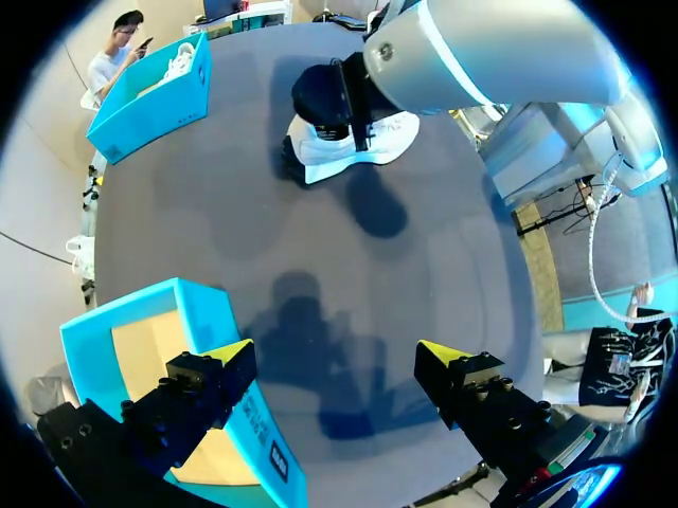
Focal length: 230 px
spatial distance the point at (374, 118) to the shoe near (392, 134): 7 in
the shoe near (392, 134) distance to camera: 14 in
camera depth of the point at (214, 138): 14 in
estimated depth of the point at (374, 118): 8 in
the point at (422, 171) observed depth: 16 in
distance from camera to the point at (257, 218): 14 in
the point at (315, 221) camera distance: 14 in
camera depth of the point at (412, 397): 12 in
